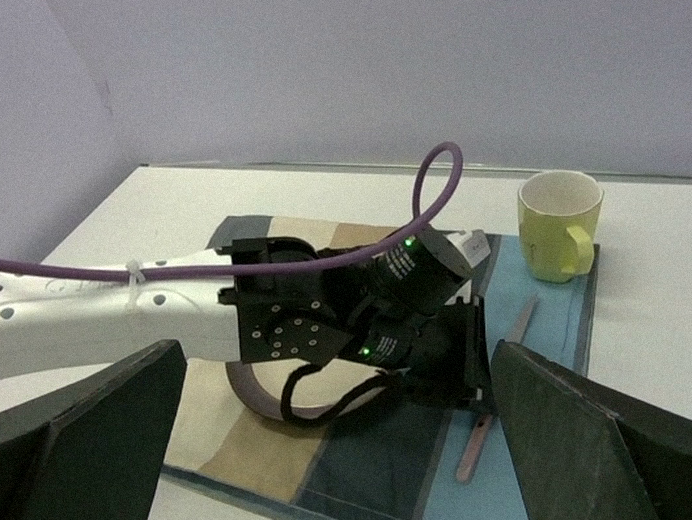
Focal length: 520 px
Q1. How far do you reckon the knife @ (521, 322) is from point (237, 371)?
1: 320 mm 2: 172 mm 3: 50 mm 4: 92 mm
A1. 1

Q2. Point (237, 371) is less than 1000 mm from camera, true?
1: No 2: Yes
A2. 2

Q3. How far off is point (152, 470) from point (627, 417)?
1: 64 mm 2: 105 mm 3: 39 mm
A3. 2

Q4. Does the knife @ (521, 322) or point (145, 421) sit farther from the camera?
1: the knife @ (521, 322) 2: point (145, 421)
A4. 1

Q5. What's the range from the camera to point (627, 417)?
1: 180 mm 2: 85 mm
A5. 2

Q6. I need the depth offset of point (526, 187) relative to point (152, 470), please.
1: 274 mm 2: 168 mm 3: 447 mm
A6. 3

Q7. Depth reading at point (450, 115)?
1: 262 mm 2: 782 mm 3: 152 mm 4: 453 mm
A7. 2

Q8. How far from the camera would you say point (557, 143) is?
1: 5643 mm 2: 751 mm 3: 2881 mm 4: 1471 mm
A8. 2

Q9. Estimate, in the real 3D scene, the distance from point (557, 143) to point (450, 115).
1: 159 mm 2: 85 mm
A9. 1

